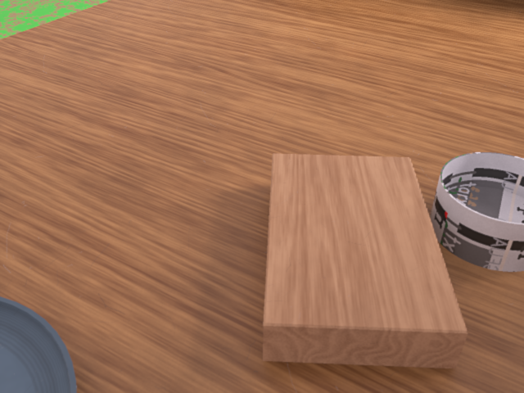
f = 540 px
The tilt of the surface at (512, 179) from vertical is 0 degrees.
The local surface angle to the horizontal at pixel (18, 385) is 0 degrees.
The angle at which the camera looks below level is 36 degrees.
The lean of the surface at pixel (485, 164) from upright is 0 degrees.
